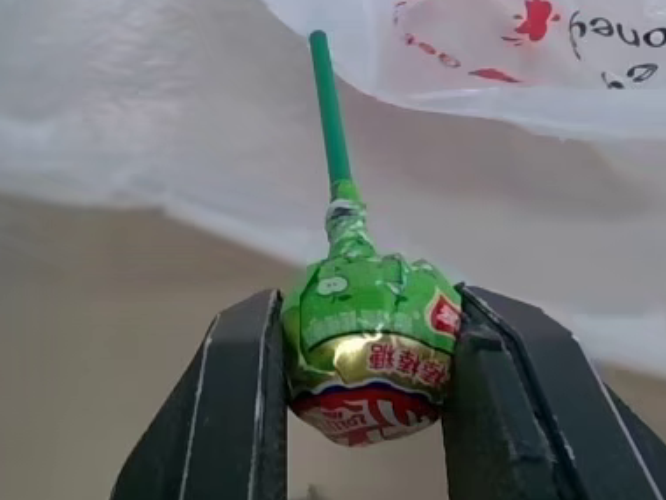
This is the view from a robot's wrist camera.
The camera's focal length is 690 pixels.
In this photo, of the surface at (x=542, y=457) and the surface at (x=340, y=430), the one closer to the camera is the surface at (x=542, y=457).
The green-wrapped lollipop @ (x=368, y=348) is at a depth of eight centimetres.
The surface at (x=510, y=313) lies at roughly nine centimetres from the camera.
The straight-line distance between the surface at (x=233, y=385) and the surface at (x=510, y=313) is four centimetres.
